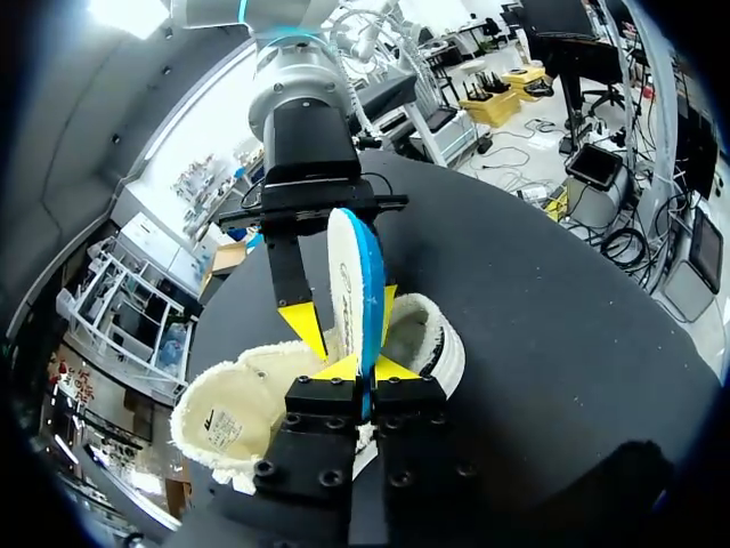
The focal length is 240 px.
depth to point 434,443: 5.5cm.
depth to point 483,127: 154.6cm.
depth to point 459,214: 24.1cm.
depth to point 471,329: 16.7cm.
